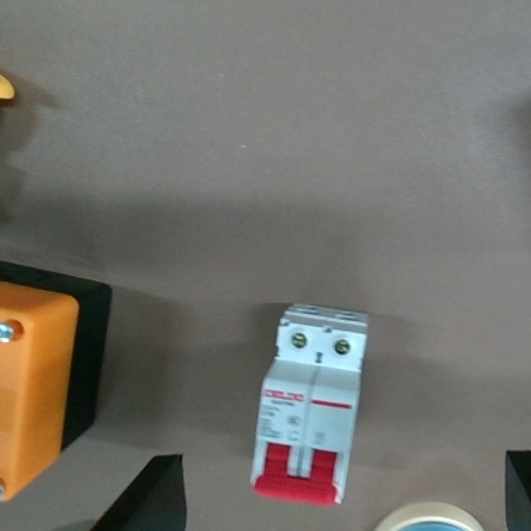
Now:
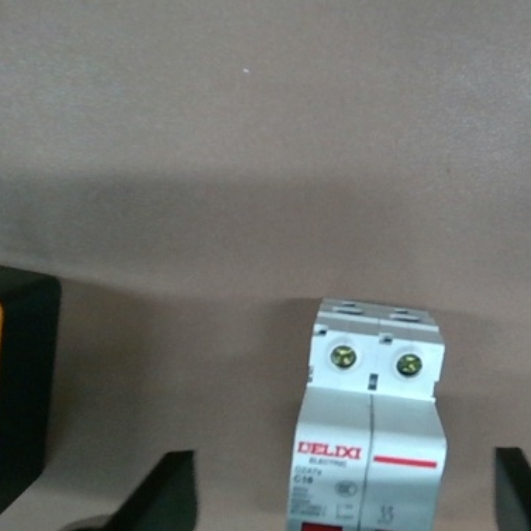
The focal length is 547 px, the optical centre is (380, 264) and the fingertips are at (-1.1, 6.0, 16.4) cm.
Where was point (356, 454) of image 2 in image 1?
[300, 398]
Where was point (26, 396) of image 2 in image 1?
[87, 366]
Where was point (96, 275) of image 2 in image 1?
[136, 283]
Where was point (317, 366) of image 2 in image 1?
[282, 346]
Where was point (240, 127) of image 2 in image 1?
[238, 183]
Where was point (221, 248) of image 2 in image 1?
[224, 265]
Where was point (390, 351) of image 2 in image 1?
[330, 337]
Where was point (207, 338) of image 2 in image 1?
[212, 329]
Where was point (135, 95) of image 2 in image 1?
[167, 160]
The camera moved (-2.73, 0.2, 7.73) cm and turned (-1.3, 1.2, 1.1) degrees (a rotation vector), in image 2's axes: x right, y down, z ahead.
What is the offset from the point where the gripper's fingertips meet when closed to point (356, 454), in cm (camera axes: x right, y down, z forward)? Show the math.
In image 1: (300, 398)
Lens distortion: small
With the camera's turn undone = (300, 398) rotated by (1.3, -1.2, -1.1) degrees = (291, 387)
Shift in y = 387 - 454 = -67 px
Pixels from centre = 387 - 264 = 123 px
Depth = (focal length * move down - pixels from centre * move ahead) / shift = (547 * 0.2 - 123 * 7.73) / (-67) = (109.4 - 950.79) / (-67) = -841.39 / (-67) = 12.6 cm
Right of the camera = (x - centre x) * depth / focal length = (356 - 380) * 12.6 / 547 = -0.6 cm
Down from the camera = (y - centre y) * depth / focal length = (454 - 264) * 12.6 / 547 = 4.4 cm
From the fingertips = (right, down, depth) - fingertips = (-0.6, 4.4, 12.6) - (-1.1, 6.0, 16.4) = (0.5, -1.6, -3.8) cm
If I closed now, would that point be between the fingertips? no
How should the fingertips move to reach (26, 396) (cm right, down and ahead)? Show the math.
In image 1: (87, 366)
Lens distortion: small
With the camera's turn undone = (87, 366) rotated by (1.3, -1.2, -1.1) degrees = (75, 360)
Shift in x = 75 - 26 = 49 px
Pixels from centre = 75 - 380 = -305 px
Depth = (focal length * move right - pixels from centre * move ahead) / shift = (547 * (-2.73) - (-305) * 7.73) / 49 = (-1493.31 - (-2357.65)) / 49 = 864.34 / 49 = 17.6 cm
Right of the camera: about -11.6 cm
Down from the camera: about 4.4 cm
From the fingertips = (right, down, depth) - fingertips = (-11.6, 4.4, 17.6) - (-1.1, 6.0, 16.4) = (-10.5, -1.6, 1.2) cm
If I closed now, would that point be between the fingertips? no
